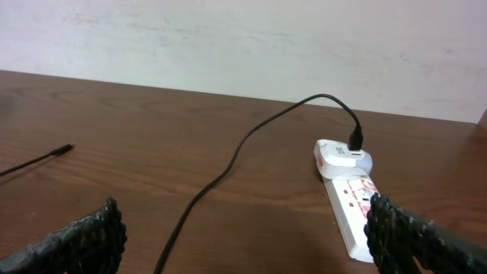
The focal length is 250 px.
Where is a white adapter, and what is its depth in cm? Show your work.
Location: (344, 164)
Edges: (332, 205), (376, 190)
Size in pixels = √((376 − 332)² + (205 − 190)²) = 46 px
Real size ≈ 6.4 cm
Distance from the camera = focal length × real size / size in pixels = 250 × 6.4 / 46 = 34.8 cm
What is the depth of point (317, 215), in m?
0.312
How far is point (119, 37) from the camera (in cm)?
56.3
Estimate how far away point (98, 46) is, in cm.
57.5
